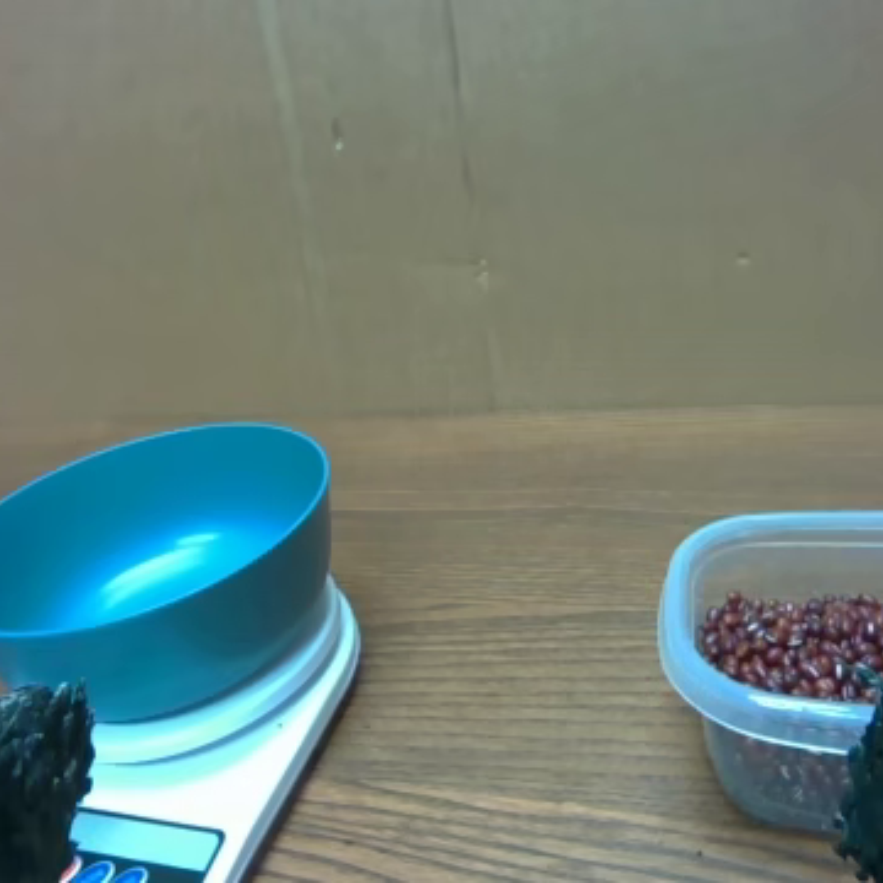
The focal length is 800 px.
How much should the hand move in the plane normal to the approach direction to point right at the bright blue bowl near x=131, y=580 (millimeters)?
Left 182 millimeters, then down 164 millimeters.
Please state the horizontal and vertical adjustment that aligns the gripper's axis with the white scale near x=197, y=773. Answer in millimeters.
Left 113 millimeters, then down 180 millimeters.
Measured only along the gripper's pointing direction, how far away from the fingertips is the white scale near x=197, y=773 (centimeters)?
Around 15.7 centimeters.
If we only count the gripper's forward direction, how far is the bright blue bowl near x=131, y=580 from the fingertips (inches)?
Around 10.5 inches.
